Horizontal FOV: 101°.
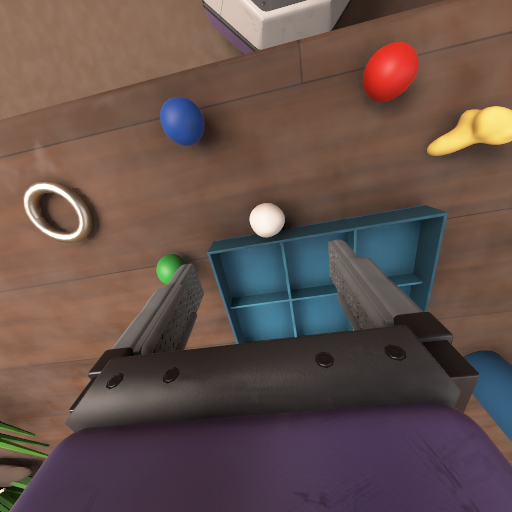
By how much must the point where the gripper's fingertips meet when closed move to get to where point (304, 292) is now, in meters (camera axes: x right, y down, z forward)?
(0.053, 0.033, 0.095)

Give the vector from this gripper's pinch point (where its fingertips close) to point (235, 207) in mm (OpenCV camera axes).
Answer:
(-25, -60, 66)

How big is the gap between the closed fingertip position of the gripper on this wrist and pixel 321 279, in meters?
0.12

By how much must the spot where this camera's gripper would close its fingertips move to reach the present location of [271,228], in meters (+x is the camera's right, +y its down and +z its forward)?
(0.010, -0.035, 0.040)

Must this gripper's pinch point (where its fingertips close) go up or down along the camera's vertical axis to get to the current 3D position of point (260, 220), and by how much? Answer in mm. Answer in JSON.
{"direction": "up", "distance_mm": 42}

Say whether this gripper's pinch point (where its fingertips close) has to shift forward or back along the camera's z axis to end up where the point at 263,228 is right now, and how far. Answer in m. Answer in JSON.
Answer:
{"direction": "forward", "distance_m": 0.041}

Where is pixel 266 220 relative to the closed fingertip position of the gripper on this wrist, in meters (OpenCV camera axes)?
(0.005, -0.042, 0.037)

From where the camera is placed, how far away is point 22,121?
19.1cm

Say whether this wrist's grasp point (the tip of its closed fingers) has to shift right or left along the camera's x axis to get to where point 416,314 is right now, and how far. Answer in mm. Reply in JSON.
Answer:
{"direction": "right", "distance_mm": 51}

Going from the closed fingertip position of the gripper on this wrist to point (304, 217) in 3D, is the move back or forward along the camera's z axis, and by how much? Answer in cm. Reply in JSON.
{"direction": "forward", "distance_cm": 6.8}

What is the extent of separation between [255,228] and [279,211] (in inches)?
1.08

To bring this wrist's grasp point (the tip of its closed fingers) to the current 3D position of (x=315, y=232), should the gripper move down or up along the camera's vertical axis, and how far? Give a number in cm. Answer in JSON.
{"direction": "up", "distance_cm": 3.2}

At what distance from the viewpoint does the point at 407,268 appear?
0.24 meters

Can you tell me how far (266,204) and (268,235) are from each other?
2.9cm

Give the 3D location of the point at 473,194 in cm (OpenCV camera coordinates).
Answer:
(21.3, -6.0, 20.6)

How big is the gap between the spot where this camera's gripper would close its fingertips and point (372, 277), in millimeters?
75

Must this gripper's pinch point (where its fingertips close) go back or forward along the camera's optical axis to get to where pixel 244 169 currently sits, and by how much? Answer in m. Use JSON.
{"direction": "forward", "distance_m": 0.049}

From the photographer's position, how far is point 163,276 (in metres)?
0.22

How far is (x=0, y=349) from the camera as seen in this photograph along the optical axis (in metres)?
0.33

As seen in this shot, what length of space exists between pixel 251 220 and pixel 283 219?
0.099 ft
